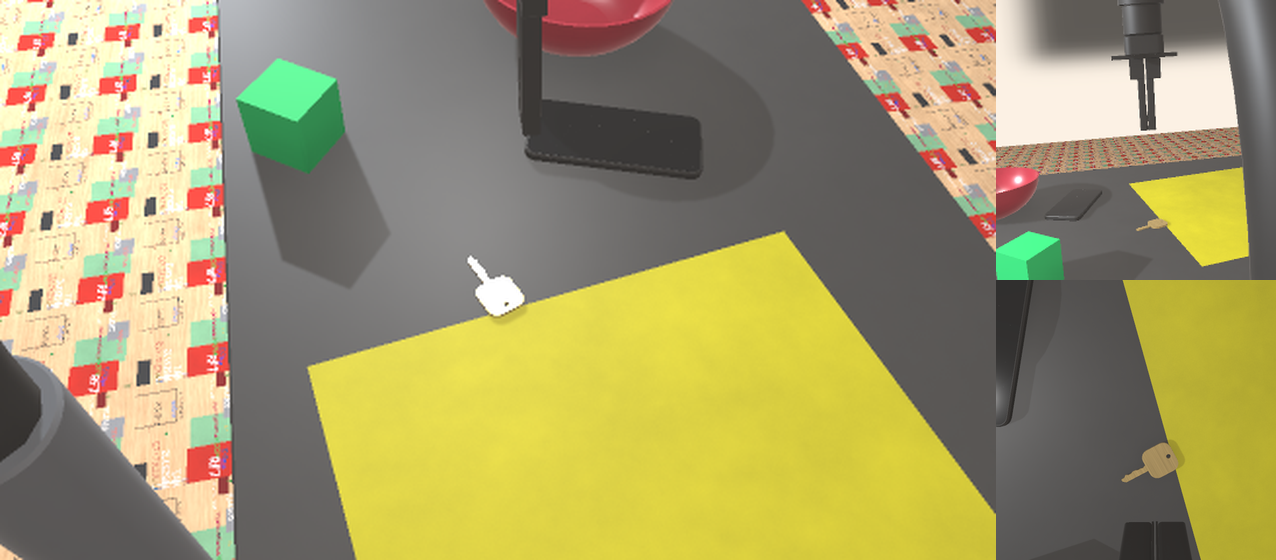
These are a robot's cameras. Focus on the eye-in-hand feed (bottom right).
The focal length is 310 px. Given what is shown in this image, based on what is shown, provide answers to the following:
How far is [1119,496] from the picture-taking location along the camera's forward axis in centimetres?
28.6

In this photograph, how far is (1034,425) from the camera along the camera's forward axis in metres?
0.281

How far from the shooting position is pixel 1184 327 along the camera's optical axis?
0.864 feet

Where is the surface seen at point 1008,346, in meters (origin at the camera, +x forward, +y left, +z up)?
(0.265, 0.106, 0.061)

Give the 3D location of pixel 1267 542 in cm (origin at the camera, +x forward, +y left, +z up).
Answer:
(28.4, -12.3, -11.5)

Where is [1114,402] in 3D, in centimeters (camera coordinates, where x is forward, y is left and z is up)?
(27.5, 1.9, 1.5)

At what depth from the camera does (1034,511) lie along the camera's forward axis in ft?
0.955

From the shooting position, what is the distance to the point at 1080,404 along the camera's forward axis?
0.907ft

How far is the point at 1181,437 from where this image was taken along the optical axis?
276mm

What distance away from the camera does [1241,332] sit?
262 millimetres

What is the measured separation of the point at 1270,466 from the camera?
275 millimetres

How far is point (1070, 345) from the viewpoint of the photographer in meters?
0.270
